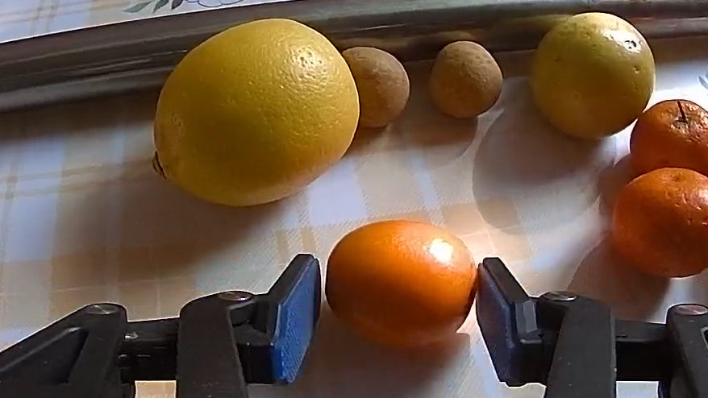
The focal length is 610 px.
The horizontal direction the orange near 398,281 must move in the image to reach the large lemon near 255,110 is left.
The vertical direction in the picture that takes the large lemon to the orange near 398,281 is down.
